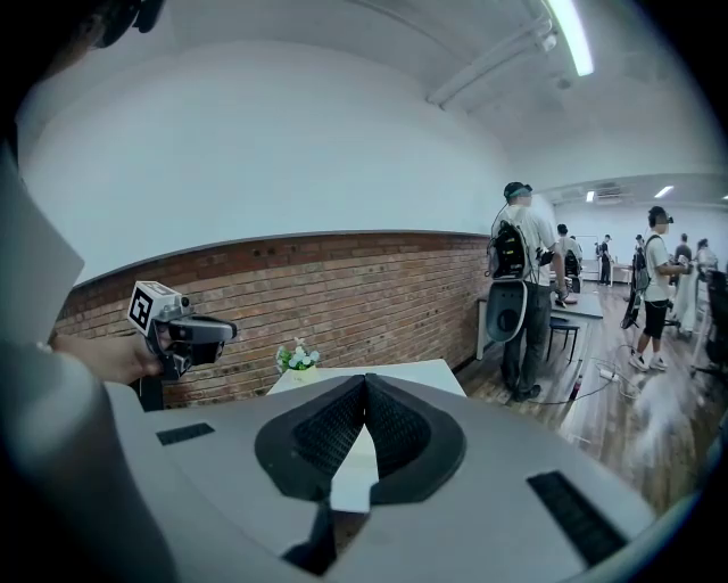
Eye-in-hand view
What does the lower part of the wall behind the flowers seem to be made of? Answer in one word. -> Brick
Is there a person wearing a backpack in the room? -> Yes, a person standing on the right is wearing a backpack.
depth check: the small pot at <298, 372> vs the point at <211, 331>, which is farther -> small pot at <298, 372>
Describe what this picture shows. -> A wide-angle view past a gripper's dark jaws shows a room with a white table holding white flowers, while several people wearing caps and backpacks stand on the right.
